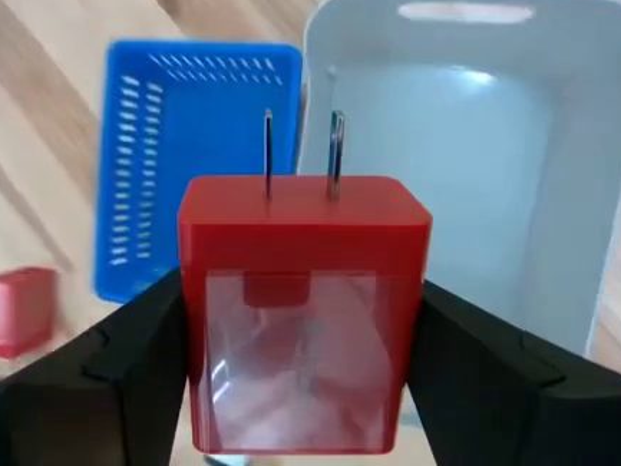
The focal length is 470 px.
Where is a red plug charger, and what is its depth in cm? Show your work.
Position in the image: (303, 260)
Edge pixels: (188, 314), (416, 314)
Apparent size = 416 − 188 = 228 px
Physical size ≈ 4.3 cm
Depth = focal length × physical size ÷ apparent size = 470 × 4.3 ÷ 228 = 8.9 cm
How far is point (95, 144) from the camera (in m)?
0.339
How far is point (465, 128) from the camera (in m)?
0.269
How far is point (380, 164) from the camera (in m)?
0.284
